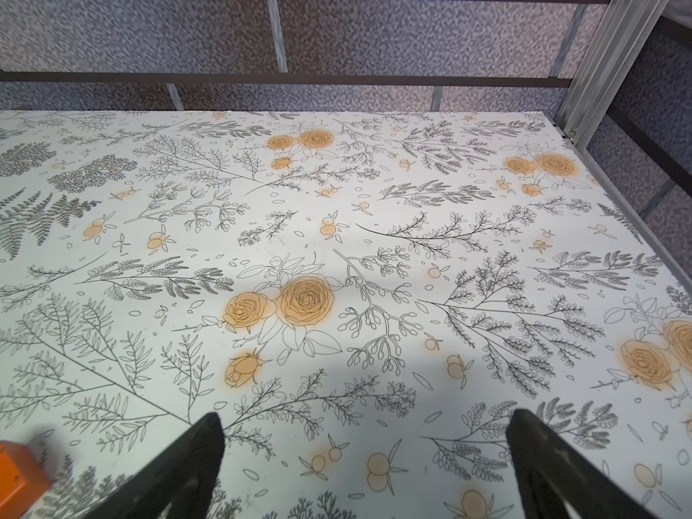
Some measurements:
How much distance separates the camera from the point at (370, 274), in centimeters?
21.8 cm.
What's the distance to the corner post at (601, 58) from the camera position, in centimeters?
34.0 cm.
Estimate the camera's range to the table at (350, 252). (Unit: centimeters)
23.2 cm.
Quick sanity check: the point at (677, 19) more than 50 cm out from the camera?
No.
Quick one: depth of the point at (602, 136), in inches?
14.3 in.
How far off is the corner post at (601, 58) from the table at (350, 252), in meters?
0.400 m.
